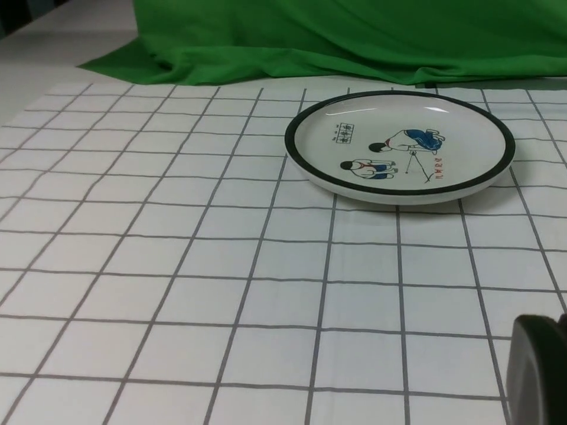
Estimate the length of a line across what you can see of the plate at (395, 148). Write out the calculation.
True size ≈ 18.3 cm
Opposite edges: (286, 147), (514, 147)
Apparent size = 514 - 286 = 228 px
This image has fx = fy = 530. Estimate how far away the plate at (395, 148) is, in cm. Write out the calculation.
Depth = focal length · true size / apparent size = 530 · 18.3 / 228 = 42.5 cm
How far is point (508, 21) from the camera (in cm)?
57.5
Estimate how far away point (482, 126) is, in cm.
46.9
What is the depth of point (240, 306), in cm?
31.6
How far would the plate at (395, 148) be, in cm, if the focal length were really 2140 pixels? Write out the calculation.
Depth = focal length · true size / apparent size = 2140 · 18.3 / 228 = 171.8 cm
